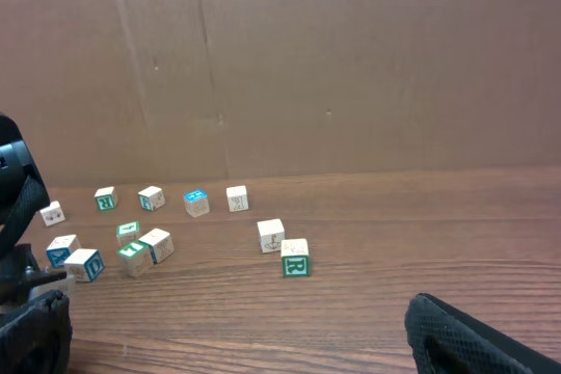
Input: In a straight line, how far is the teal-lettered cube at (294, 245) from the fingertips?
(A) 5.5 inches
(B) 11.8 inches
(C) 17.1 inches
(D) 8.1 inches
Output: (B)
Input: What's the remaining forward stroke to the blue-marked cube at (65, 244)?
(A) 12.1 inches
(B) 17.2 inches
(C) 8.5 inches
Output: (A)
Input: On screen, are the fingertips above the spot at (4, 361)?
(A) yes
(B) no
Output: (A)
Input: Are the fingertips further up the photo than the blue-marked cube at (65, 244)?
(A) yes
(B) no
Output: (B)
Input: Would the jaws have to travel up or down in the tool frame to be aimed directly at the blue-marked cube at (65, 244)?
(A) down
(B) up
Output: (A)
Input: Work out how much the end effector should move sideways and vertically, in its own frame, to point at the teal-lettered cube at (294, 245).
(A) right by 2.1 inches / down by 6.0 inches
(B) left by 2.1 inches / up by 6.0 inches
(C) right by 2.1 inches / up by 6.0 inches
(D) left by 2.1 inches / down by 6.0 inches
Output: (A)
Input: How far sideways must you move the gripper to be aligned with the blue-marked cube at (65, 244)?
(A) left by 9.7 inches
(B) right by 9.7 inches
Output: (A)
